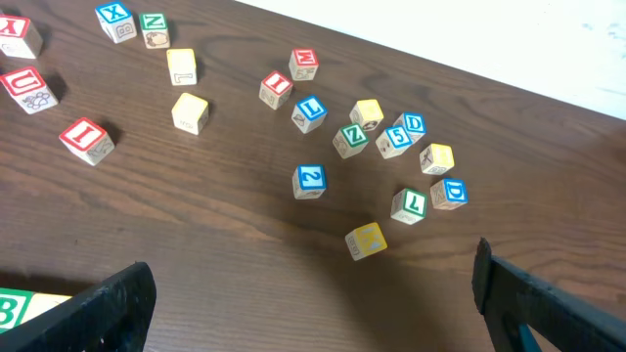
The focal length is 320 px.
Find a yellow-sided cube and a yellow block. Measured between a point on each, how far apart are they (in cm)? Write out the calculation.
Yellow-sided cube: pixel (366, 242), depth ~ 34.0 cm
Yellow block: pixel (181, 58), depth ~ 37.6 cm
Gap across the image ~ 30.1 cm
Depth gap = 37.6 - 34.0 = 3.6 cm
Total distance = sqrt(gap across the image**2 + depth gap**2) = sqrt(30.1**2 + 3.6**2) = 30.3 cm
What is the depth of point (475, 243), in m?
0.411
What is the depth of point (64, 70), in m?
0.364
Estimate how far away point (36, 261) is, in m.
0.283
